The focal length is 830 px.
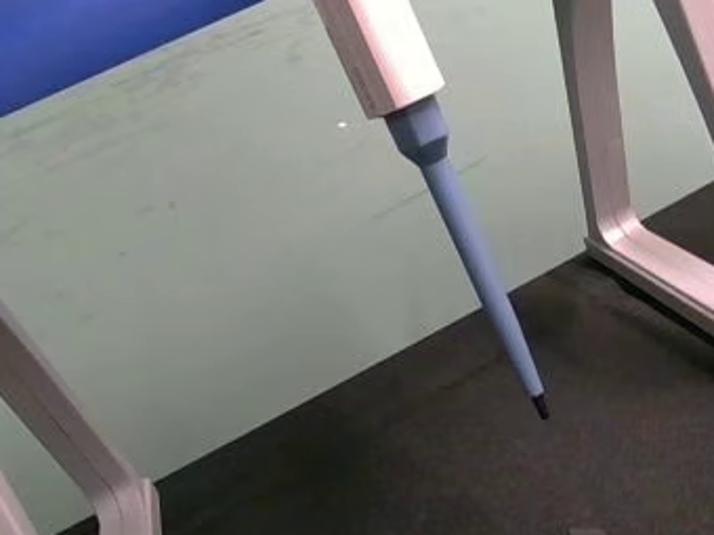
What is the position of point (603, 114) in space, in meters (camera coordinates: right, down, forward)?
(0.117, -0.073, 0.388)

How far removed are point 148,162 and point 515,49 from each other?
33.5 centimetres

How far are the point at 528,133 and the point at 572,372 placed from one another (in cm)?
42.8

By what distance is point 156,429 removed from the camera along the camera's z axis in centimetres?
75.1

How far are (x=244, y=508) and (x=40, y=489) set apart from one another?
433mm

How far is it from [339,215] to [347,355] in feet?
0.451

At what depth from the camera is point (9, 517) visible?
0.827 ft

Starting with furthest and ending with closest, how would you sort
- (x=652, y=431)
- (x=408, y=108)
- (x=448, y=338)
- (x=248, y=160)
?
(x=248, y=160)
(x=448, y=338)
(x=652, y=431)
(x=408, y=108)

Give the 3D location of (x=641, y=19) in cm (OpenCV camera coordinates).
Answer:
(26.4, -23.0, 75.3)

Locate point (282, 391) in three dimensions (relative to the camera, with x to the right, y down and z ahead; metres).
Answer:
(-0.069, 0.114, 0.771)

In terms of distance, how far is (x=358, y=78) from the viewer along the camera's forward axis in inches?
9.36

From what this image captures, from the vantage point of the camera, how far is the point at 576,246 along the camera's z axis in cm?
80.9

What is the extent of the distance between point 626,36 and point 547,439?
530mm

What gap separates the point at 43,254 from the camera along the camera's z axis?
26.09 inches

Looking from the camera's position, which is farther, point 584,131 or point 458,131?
point 458,131

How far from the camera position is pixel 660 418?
1.070 feet

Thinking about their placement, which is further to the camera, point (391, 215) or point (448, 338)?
point (391, 215)

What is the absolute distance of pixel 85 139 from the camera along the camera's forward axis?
641 mm

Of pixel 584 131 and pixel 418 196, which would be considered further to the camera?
pixel 418 196

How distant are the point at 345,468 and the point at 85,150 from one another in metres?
0.383

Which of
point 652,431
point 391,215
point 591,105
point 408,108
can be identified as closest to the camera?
point 408,108

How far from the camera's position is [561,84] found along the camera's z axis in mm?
755

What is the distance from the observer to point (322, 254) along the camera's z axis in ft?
2.404
